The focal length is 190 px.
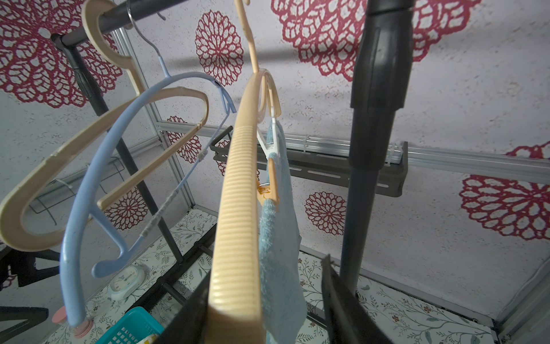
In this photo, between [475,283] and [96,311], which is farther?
[96,311]

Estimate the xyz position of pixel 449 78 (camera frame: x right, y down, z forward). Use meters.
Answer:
(0.310, -0.147, 0.336)

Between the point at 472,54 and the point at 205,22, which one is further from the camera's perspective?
the point at 205,22

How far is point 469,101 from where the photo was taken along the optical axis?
0.338 metres

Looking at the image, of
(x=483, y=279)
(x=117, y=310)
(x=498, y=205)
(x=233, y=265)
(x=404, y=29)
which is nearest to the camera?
(x=233, y=265)

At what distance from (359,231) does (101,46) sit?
36.2 centimetres

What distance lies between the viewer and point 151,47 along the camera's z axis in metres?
0.654

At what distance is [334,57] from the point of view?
1.324 ft

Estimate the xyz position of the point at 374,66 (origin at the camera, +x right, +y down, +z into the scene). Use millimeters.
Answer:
(59, -55, 111)

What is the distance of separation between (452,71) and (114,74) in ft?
3.182

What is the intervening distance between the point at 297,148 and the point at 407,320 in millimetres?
522

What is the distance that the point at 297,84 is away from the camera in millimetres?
470

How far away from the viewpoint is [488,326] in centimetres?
49.7

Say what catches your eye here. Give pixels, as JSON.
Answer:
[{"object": "beige hanger", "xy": [237, 208]}]

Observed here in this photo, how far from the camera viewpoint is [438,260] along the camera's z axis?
20.43 inches

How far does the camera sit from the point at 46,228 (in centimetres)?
60.7

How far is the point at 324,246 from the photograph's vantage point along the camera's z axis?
71.7 cm

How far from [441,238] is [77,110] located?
1132 mm
